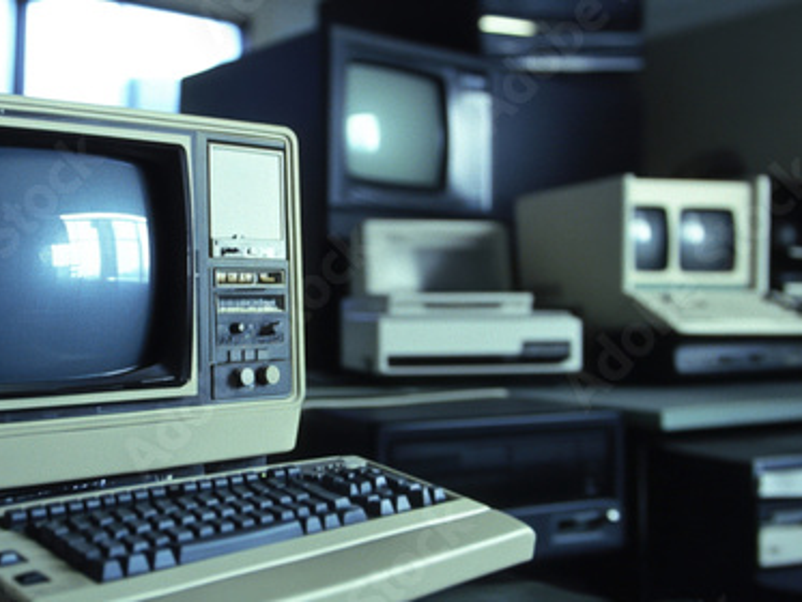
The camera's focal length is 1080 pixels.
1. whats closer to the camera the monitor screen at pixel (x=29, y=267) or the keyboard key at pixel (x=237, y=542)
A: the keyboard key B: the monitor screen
A
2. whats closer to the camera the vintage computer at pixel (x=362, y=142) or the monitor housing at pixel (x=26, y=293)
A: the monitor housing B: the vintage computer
A
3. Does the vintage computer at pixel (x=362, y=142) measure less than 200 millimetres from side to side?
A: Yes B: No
B
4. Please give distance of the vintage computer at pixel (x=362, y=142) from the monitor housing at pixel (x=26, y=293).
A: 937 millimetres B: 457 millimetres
A
